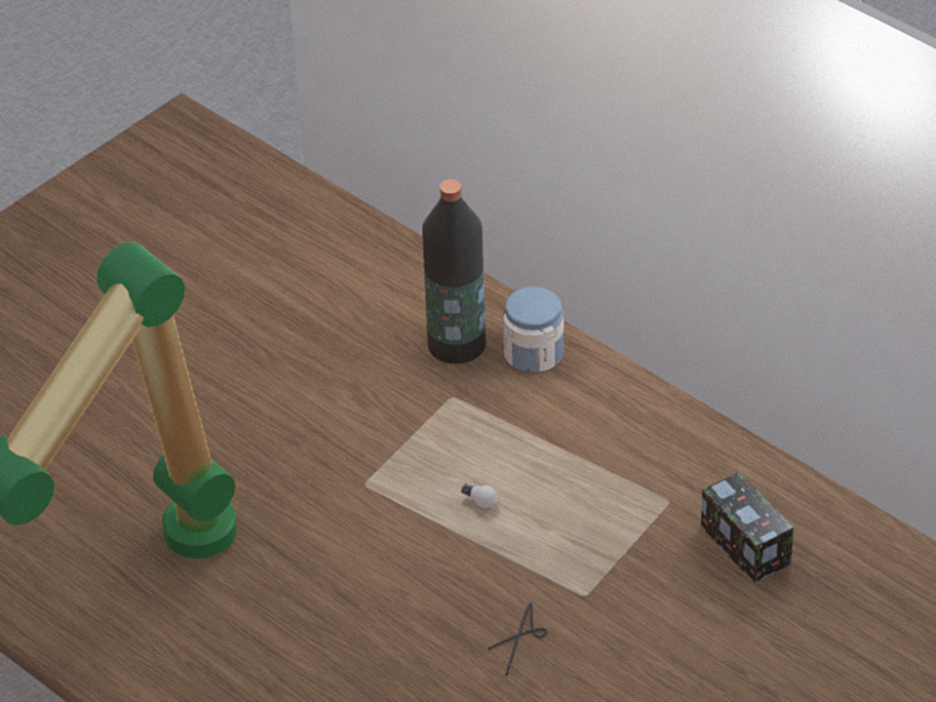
For the box, the width is 0.10 m.
The range from the camera to the bottle is 4.40 m.
The real-world width of the jar is close to 0.09 m.
At its longest, the box measures roughly 0.15 m.
Edge to edge, the bottle spans 0.09 m.
The longest visible dimension of the jar is 0.13 m.
